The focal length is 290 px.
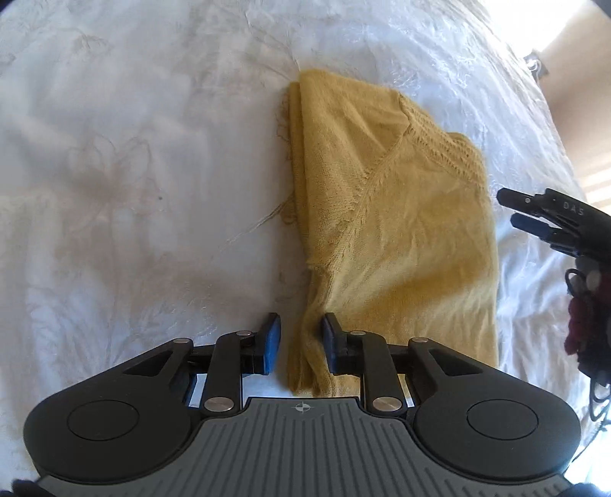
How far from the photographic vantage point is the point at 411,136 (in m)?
0.18

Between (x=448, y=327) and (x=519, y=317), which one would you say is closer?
(x=448, y=327)

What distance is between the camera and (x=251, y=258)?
0.13m

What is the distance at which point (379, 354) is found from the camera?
82mm

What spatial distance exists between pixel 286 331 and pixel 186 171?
9.2 cm

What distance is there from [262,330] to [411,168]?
0.14 metres

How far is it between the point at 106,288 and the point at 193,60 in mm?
139

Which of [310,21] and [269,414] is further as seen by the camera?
[310,21]

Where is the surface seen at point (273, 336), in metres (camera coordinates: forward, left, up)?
(0.111, 0.012, -0.033)

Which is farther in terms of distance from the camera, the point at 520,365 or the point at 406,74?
the point at 520,365

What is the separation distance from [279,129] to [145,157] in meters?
0.08

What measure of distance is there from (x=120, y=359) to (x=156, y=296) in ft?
0.11

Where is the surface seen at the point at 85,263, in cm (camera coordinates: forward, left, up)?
(9.9, 9.6, -0.4)

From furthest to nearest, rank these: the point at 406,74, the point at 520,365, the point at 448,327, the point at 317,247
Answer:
the point at 520,365, the point at 406,74, the point at 448,327, the point at 317,247

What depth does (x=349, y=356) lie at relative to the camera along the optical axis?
93mm

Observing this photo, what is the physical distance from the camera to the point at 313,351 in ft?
0.42

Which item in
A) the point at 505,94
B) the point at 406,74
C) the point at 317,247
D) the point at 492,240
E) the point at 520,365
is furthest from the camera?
the point at 505,94

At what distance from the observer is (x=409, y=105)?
19.8 cm

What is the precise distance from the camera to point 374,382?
2.70 inches

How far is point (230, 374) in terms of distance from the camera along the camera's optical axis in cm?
7.2

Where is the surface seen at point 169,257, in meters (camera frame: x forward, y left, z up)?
(0.117, 0.059, -0.001)

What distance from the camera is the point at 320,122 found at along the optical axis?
150mm

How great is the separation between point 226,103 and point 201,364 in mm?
135
